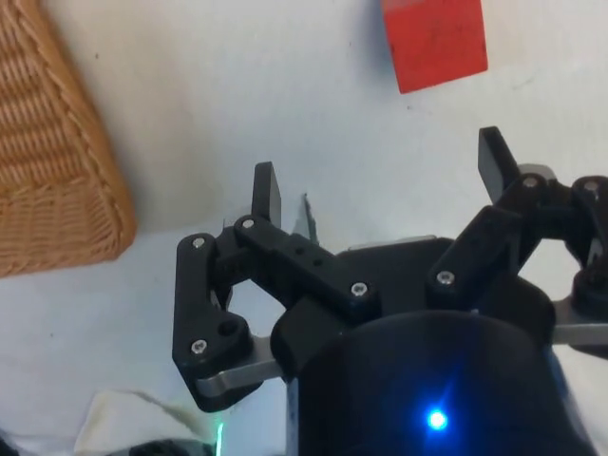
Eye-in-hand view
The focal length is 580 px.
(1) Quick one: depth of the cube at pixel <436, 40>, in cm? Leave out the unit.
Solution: 30.9
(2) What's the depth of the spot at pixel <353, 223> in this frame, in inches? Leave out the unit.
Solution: 17.8
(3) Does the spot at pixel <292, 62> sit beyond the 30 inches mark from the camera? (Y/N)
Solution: N
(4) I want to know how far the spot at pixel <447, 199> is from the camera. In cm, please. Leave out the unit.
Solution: 43.7
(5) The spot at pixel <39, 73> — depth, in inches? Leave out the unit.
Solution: 12.1
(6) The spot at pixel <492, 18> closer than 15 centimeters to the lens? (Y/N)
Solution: N
